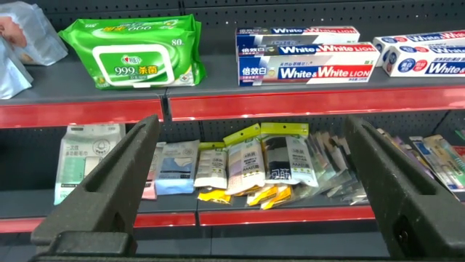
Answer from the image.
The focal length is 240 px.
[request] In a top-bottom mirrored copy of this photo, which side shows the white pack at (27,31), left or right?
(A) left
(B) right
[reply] A
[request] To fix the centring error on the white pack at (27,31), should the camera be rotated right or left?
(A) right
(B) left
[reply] B
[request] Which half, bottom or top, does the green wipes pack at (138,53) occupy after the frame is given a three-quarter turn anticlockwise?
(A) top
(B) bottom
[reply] A
